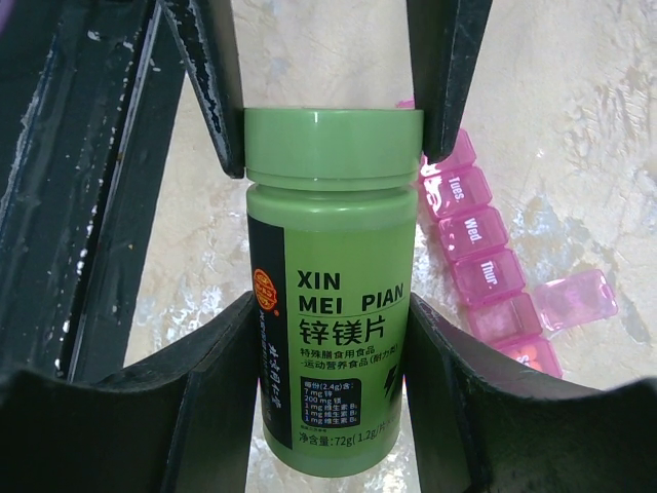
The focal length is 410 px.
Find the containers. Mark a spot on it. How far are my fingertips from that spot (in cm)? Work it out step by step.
Where the fingertips would meet: at (332, 301), depth ≈ 14.9 cm
Containers: at (480, 262), depth ≈ 24.7 cm
Forward = object depth - fingertip depth = 24.7 - 14.9 = 9.8 cm
Right of the fingertips ≈ 9.0 cm
Down from the fingertips ≈ -1.2 cm
Distance = √(forward² + right² + down²) = √(9.8² + 9.0² + (-1.2)²) = 13.4 cm
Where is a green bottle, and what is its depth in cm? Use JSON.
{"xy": [334, 267], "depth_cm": 10.0}
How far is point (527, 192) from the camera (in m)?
0.278
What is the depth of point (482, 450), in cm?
6.7
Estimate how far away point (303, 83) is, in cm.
30.0
